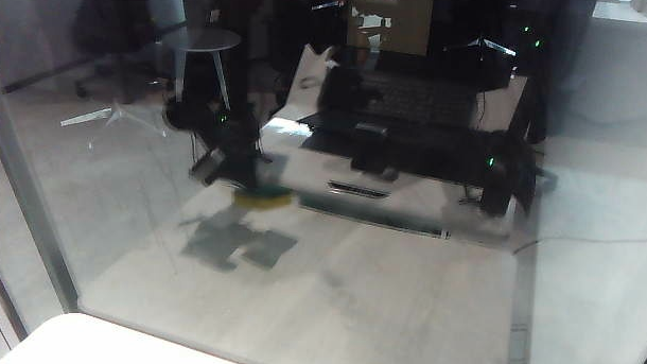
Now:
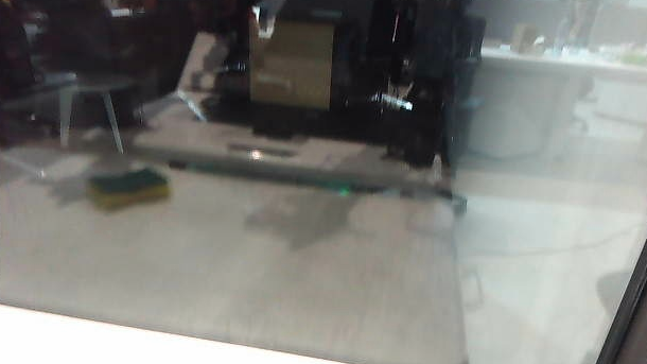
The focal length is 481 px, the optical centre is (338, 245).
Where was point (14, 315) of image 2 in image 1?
[195, 356]
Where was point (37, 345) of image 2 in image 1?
out of view
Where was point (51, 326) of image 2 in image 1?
out of view
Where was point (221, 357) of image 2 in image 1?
out of view
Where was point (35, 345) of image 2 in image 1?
out of view
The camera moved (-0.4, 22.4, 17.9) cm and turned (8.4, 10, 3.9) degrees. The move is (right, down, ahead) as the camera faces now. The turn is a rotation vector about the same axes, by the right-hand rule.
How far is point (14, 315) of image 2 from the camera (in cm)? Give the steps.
Same point in image 1: (195, 356)
Lens distortion: small
With the camera's turn undone = (195, 356) rotated by (-8.4, -10, -3.9) degrees = (99, 459)
Parallax in y = 459 - 315 = 144 px
Pixels from centre = 459 - 245 = 214 px
Depth = (focal length * move down - pixels from centre * move ahead) / parallax = (481 * 22.4 - 214 * 17.9) / 144 = (10774.4 - 3830.6) / 144 = 6943.8 / 144 = 48.2 cm
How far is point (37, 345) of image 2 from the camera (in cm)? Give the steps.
Same point in image 1: out of view, so can't triangulate
Depth by eye ~ 45.0 cm
